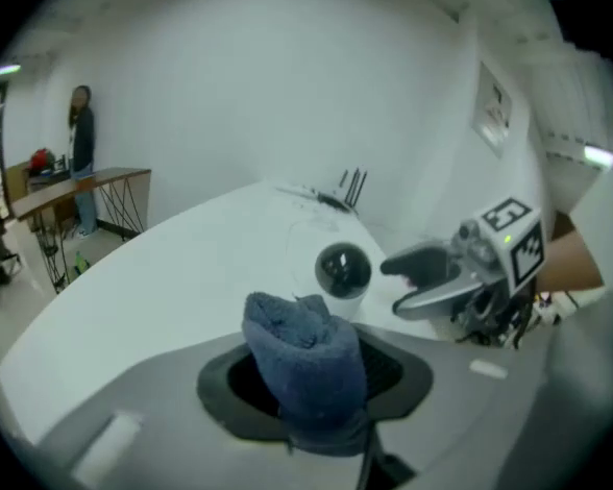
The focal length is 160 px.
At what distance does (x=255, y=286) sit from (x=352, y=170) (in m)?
0.943

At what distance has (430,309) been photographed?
11.6cm

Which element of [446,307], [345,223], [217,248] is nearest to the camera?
[446,307]

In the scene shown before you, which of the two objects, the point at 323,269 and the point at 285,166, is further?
the point at 285,166

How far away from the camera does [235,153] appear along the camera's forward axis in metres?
0.864

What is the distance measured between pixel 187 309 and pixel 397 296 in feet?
1.210

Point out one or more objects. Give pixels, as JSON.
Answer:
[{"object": "folded dark blue cloth", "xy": [305, 363]}]

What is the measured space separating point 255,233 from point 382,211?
0.948 meters

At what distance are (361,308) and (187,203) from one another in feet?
4.268

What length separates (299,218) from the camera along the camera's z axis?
0.530 meters

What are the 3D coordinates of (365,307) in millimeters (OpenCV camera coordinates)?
(102, 107, 252)

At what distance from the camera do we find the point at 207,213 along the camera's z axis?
395 millimetres

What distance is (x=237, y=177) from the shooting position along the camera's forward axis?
0.936 metres

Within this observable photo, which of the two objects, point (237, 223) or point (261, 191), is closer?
point (237, 223)

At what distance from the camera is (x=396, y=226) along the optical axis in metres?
1.032

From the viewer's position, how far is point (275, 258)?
0.308m

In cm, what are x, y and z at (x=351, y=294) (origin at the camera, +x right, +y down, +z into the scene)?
(4.6, 5.0, 15.1)

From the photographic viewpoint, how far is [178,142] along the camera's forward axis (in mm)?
786
